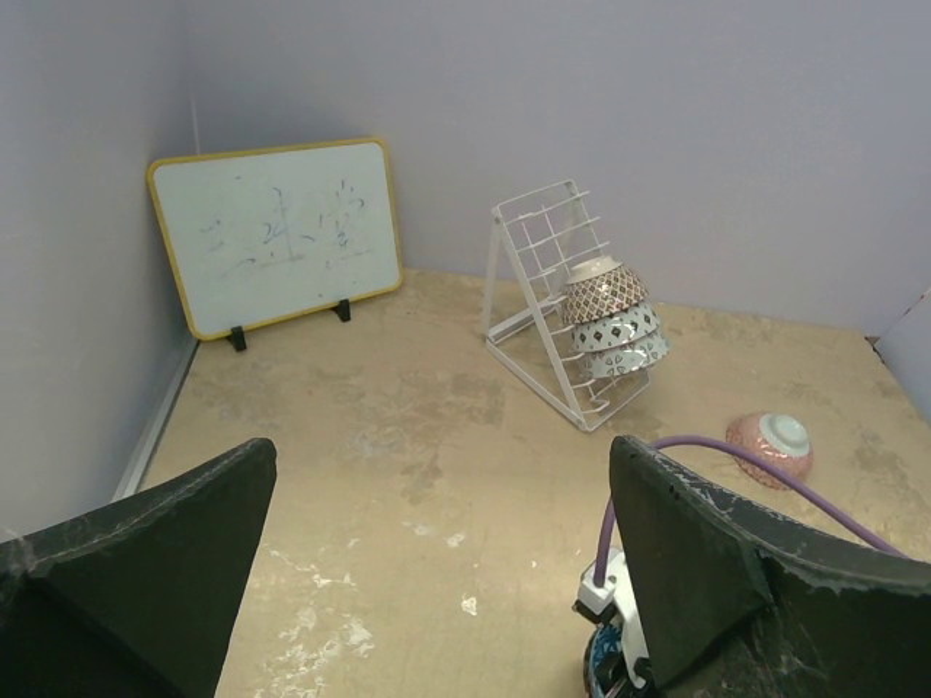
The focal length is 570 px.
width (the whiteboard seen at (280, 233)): 8.1in
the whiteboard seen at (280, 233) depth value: 28.0in
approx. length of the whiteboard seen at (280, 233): 11.6in
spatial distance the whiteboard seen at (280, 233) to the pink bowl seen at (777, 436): 27.4in
